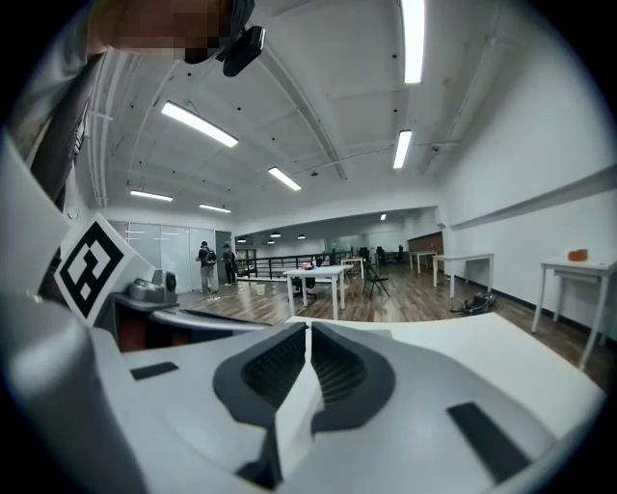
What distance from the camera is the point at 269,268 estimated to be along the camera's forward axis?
17.988 ft

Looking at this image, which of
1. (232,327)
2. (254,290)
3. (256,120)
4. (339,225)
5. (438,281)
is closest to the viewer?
(232,327)

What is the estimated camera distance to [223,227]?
5.584 meters

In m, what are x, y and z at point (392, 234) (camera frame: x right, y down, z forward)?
(3.263, -0.617, 5.291)

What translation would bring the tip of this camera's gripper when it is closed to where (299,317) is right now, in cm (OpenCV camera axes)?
(-3.7, 22.2, 45.7)

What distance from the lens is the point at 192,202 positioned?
451.9 cm

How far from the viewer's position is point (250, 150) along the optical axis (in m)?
2.946

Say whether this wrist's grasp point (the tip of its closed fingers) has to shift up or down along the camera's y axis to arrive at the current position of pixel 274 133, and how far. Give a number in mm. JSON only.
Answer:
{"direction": "up", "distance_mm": 2481}

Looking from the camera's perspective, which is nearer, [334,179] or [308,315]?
[308,315]

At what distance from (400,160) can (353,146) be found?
1.114 m

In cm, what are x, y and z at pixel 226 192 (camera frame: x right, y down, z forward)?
(-310.9, -215.3, 476.6)

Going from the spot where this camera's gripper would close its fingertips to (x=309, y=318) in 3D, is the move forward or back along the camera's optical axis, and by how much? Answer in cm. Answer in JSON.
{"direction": "forward", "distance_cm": 44.0}

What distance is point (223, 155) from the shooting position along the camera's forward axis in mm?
2919

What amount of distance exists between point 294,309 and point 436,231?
4663 mm

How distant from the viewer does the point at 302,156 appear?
11.021 ft

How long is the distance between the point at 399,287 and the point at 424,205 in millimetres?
2409

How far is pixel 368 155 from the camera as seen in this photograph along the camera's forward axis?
3144mm

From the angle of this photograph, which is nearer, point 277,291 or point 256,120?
point 256,120

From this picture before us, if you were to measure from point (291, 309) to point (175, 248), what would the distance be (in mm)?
4693

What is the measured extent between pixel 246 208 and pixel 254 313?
15.211 feet

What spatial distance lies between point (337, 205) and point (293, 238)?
2035 millimetres

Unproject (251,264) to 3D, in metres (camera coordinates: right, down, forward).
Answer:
(-2.406, 0.584, 5.708)

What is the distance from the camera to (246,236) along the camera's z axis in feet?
18.992

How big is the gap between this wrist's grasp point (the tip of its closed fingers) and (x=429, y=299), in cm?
307.0

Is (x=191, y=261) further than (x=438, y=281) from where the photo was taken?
Yes

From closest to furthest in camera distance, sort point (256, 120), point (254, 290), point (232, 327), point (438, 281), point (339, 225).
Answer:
1. point (232, 327)
2. point (256, 120)
3. point (438, 281)
4. point (254, 290)
5. point (339, 225)

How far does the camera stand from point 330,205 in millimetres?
4466
